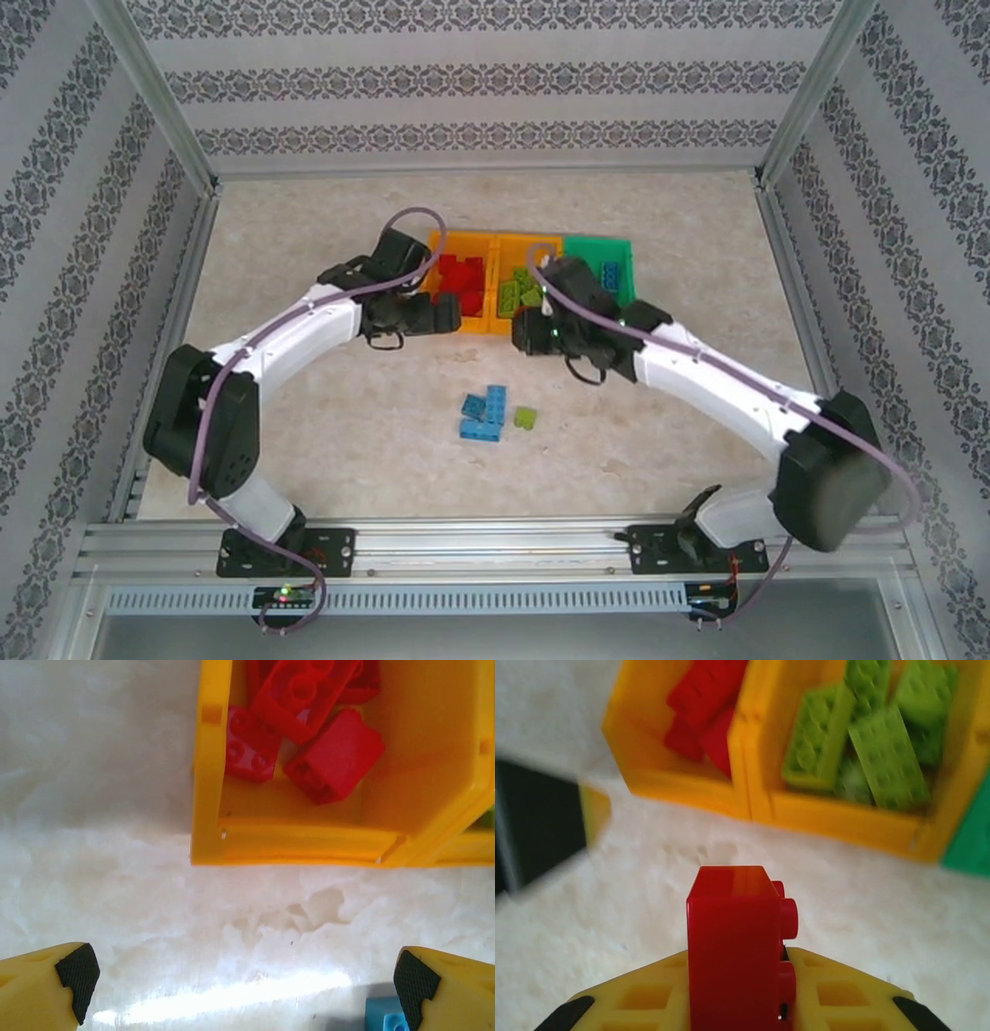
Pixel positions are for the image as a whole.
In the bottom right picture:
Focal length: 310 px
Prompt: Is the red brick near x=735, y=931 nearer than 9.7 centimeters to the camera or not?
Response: yes

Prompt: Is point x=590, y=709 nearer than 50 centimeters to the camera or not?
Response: yes

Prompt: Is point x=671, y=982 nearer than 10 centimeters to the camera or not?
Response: yes

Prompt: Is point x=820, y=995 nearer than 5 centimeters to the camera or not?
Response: no

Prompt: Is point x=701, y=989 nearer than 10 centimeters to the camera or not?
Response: yes

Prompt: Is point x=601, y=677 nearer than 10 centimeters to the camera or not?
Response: no

